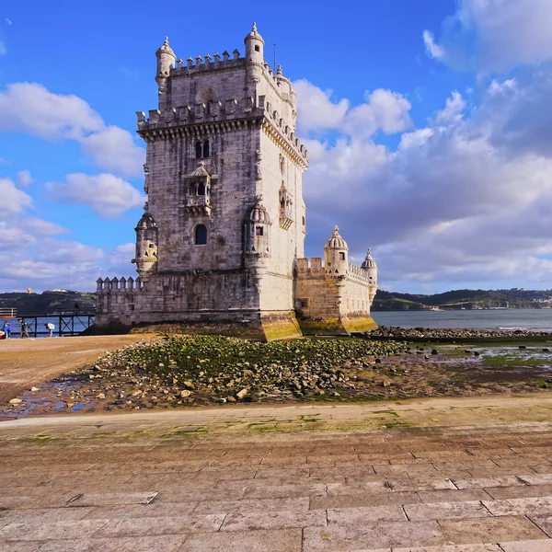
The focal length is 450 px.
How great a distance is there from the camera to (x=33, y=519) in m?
4.51

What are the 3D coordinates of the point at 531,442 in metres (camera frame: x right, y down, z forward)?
(3.51, 2.30, 6.23)

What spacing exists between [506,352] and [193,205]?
21.5 metres

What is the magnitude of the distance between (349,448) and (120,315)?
28622 millimetres

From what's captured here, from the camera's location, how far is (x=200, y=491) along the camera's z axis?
504 cm

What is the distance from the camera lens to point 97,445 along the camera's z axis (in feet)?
23.0

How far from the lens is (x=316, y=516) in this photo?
14.1 ft

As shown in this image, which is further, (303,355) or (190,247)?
(190,247)

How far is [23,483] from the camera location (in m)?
5.54

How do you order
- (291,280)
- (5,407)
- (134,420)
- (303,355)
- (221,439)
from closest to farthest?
1. (221,439)
2. (134,420)
3. (5,407)
4. (303,355)
5. (291,280)

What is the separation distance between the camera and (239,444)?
268 inches

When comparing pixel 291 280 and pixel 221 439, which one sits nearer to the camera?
pixel 221 439

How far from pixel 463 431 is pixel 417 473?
2.08 meters

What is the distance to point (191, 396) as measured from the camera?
1341 cm

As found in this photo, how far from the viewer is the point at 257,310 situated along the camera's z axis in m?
29.3

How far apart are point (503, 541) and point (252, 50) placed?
3271 centimetres

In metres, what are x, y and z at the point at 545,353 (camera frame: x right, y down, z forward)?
(15.11, 4.37, 25.44)

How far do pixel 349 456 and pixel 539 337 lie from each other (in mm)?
35688

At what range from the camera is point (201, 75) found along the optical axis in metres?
32.5

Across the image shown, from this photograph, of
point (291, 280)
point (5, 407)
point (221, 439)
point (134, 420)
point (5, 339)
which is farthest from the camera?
point (291, 280)

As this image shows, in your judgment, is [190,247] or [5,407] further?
[190,247]

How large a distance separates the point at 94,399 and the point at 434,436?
32.9ft

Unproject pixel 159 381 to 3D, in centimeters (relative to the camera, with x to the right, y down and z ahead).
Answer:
(-402, 364, 1564)
